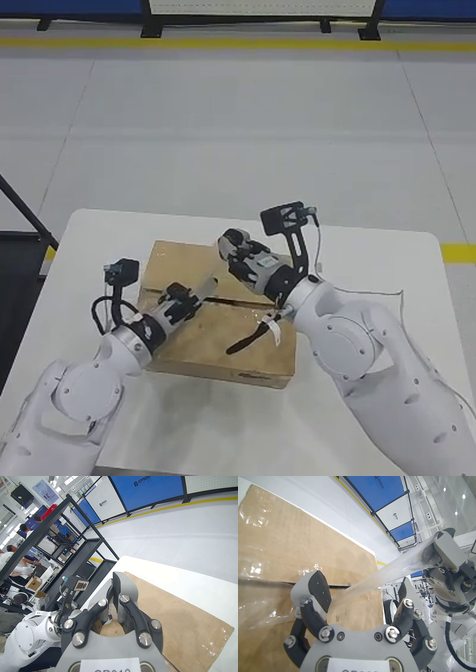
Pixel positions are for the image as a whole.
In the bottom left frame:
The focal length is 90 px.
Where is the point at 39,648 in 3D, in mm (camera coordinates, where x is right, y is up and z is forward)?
(-210, -204, 224)

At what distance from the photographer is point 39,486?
212.1 centimetres

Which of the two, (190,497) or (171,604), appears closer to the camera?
(171,604)

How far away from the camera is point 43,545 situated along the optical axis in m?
1.462

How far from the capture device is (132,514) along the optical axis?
2.207 m

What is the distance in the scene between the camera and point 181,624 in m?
0.178

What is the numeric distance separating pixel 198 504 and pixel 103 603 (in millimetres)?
2095

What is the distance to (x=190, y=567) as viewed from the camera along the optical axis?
89.0 cm

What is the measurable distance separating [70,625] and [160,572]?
461 millimetres

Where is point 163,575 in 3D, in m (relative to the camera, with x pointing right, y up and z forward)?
(0.222, -0.016, 0.430)

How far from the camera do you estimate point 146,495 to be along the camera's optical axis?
1651mm

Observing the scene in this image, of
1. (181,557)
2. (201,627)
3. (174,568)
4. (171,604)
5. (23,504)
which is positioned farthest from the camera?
(23,504)

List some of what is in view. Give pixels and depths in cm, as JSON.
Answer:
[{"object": "black metal rack", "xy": [89, 550], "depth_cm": 75.0}, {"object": "white table", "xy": [167, 574], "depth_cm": 42.2}, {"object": "closed cardboard box", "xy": [176, 617], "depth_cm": 19.0}]

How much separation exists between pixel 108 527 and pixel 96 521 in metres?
0.741

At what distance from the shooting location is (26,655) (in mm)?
215

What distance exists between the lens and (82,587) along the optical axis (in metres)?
0.268

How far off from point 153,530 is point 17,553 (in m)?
1.649
